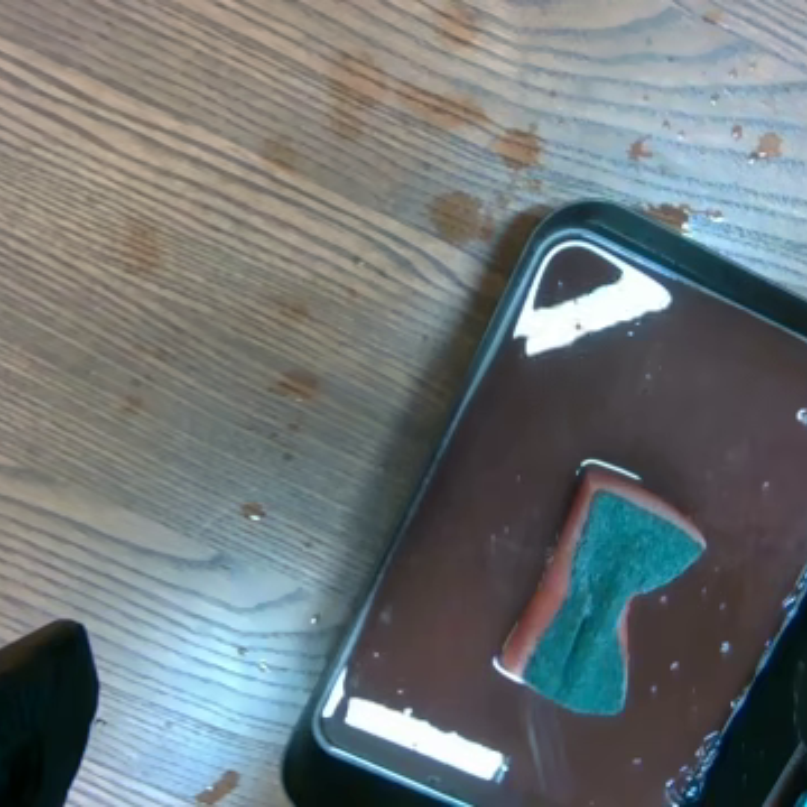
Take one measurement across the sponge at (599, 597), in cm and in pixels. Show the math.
Actual span ~ 9.5 cm
Opposite edges: (549, 698), (651, 494)
Span in pixels = sqrt((651 - 549)**2 + (698 - 494)**2) = 228 px
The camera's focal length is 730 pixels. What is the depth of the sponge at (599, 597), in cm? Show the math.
Depth = focal length * actual span / span in pixels = 730 * 9.5 / 228 = 30.4 cm
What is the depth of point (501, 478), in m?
0.311
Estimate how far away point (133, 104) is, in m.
0.291
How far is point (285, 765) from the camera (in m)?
0.299
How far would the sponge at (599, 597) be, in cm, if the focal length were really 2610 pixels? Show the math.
Depth = focal length * actual span / span in pixels = 2610 * 9.5 / 228 = 108.8 cm
